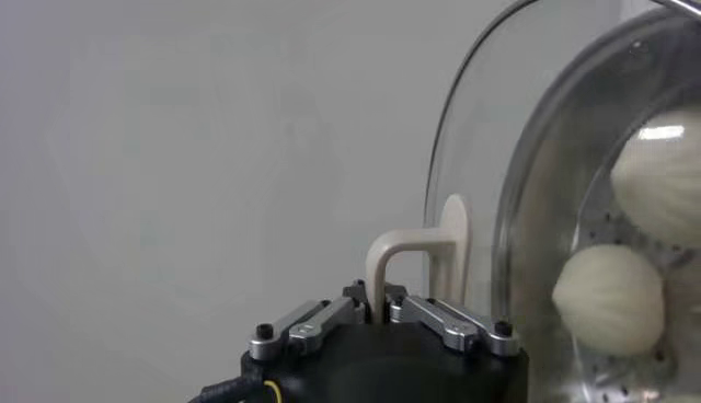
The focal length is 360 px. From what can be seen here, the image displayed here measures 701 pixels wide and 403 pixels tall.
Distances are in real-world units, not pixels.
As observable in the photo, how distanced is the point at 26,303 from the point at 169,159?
30.7cm

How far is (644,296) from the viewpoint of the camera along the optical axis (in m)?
0.229

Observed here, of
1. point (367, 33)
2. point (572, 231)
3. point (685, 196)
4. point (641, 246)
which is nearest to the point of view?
point (685, 196)

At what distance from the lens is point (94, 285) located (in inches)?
20.59

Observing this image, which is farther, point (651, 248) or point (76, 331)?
point (76, 331)

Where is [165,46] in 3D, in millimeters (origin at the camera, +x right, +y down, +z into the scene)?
(-262, -221, 498)

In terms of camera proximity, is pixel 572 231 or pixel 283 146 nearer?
pixel 572 231

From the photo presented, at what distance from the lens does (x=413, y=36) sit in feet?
1.577

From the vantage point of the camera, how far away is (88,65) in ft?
1.650

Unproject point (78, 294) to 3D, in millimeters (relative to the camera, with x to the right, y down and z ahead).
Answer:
(-406, 131, 525)

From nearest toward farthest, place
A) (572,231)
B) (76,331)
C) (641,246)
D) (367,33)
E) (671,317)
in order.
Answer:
1. (671,317)
2. (641,246)
3. (572,231)
4. (367,33)
5. (76,331)

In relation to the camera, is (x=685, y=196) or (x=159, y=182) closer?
(x=685, y=196)

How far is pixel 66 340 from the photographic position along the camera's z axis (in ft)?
1.734

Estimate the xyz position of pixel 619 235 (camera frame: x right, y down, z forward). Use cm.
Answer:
(21.2, 2.5, 28.5)

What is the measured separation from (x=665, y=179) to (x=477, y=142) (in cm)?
29.7

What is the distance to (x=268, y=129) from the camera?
498 millimetres

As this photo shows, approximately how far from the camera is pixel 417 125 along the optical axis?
1.603ft

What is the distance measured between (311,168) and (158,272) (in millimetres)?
270

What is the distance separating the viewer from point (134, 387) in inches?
20.75

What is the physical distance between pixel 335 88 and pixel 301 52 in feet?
0.221

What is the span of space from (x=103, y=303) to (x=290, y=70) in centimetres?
43.4

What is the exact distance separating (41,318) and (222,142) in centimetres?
37.9

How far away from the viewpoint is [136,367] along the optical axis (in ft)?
1.728
